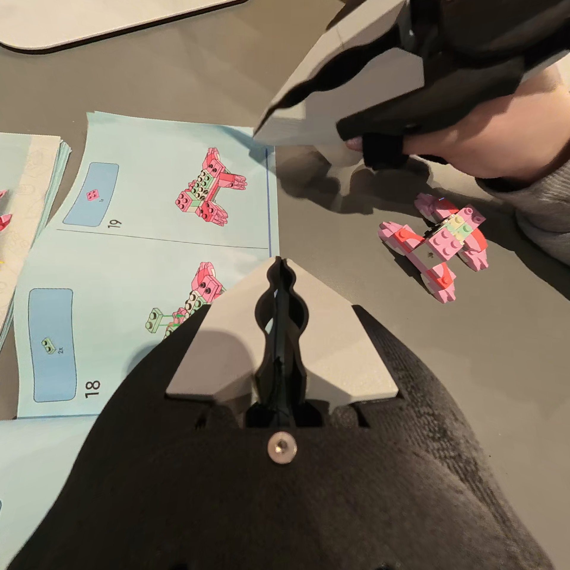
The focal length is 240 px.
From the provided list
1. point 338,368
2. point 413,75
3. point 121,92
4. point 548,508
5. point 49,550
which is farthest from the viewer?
point 121,92

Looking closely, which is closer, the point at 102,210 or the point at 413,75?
the point at 413,75

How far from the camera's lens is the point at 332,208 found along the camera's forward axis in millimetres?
174

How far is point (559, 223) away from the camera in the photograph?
0.164 metres

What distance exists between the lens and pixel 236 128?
18.3cm

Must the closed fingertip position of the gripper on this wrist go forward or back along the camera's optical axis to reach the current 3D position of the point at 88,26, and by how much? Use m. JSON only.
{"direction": "forward", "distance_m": 0.033}

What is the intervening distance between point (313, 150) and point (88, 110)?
16.3 centimetres

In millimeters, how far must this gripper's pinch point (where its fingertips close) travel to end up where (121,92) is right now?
178

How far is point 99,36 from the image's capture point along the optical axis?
0.190 metres

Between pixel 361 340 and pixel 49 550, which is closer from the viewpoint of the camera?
pixel 49 550

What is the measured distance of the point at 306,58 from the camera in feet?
0.448

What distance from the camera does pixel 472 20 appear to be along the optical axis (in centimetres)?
9.6

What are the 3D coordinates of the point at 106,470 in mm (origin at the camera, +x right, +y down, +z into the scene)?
(-37, 39, 50)

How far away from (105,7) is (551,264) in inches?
16.22

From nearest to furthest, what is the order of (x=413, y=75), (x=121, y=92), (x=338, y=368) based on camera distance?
(x=338, y=368) → (x=413, y=75) → (x=121, y=92)

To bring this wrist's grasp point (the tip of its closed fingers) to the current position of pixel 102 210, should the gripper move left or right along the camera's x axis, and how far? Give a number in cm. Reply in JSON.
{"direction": "left", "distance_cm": 11.3}

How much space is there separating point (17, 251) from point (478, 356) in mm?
284

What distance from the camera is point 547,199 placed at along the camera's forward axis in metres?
0.154

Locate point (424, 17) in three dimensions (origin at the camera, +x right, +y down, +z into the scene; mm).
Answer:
(68, -131, 117)

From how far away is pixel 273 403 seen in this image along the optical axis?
0.130 m

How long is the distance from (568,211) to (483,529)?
0.205 m

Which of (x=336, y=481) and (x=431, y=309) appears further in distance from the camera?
(x=431, y=309)

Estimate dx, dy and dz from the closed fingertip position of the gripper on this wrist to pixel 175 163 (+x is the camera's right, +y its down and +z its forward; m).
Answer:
(-0.076, -0.069, 0.014)

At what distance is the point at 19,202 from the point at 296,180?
6.74 inches

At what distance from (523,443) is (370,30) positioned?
245 millimetres

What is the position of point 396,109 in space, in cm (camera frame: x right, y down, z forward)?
(5.1, -8.1, 11.1)

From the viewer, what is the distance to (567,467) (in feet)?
0.470
